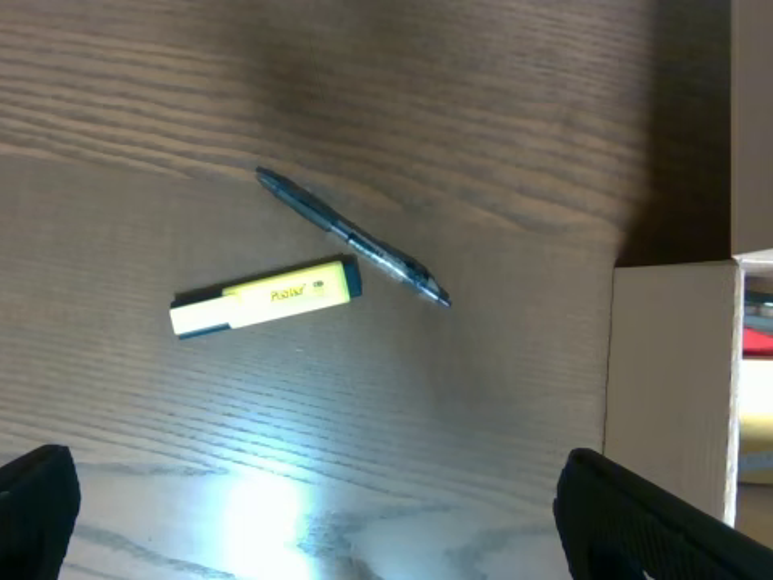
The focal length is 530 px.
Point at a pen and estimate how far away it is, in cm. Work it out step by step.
Pixel: (403, 268)
Endpoints: (256, 173), (448, 297)
Size in the image = sqrt((448 - 256)^2 + (297 - 173)^2) = 229 px
Actual size: about 14.2 cm
Distance from the camera = focal length * actual size / size in the image = 530 * 14.2 / 229 = 32.9 cm
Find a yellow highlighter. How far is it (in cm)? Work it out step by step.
Pixel: (318, 287)
Endpoints: (173, 320), (360, 277)
Size in the image = sqrt((360 - 173)^2 + (320 - 277)^2) = 192 px
Actual size: about 11.6 cm
Distance from the camera = focal length * actual size / size in the image = 530 * 11.6 / 192 = 32.0 cm
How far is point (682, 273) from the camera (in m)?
0.266
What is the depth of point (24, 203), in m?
0.330
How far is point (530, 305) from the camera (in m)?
0.331
